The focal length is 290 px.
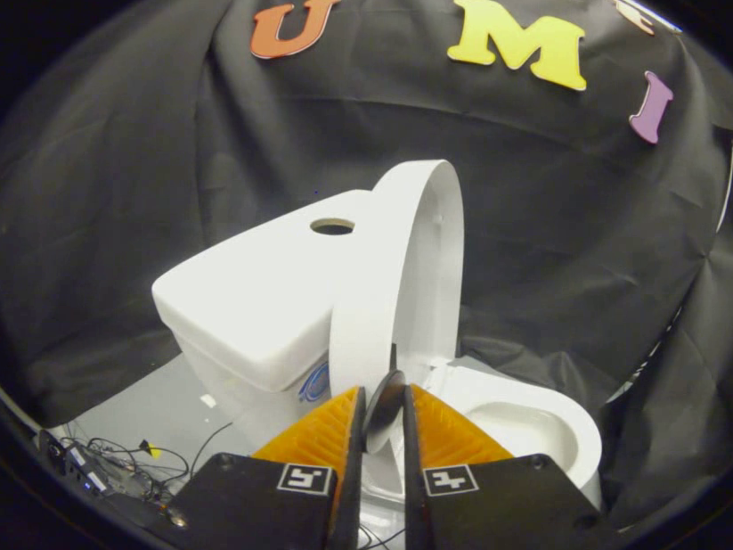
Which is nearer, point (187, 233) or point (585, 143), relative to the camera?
point (585, 143)

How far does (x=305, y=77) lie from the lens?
0.70 m

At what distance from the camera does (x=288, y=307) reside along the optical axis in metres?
0.17

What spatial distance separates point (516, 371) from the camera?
103.9cm

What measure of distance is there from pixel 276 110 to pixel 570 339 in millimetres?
1522

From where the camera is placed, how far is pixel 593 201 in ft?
2.22

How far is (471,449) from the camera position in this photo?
8.0 cm

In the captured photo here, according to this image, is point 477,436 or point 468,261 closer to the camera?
point 477,436

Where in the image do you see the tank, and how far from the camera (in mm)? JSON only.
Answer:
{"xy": [251, 308], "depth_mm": 170}

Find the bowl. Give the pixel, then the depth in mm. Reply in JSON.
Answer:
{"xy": [526, 420], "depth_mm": 470}

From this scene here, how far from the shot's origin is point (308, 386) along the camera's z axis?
0.18 metres

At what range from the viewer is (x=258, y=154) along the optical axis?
0.91 m

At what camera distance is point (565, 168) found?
662mm

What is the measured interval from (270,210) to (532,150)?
946 millimetres

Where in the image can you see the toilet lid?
(397,283)

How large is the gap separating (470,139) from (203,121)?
3.122ft

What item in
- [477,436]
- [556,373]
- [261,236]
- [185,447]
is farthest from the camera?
[556,373]

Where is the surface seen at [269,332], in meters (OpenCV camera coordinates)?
(-0.056, 0.037, 0.154)

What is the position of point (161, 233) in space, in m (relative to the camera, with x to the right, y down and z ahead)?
(-0.807, -0.182, 0.896)

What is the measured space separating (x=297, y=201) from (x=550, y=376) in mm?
1322
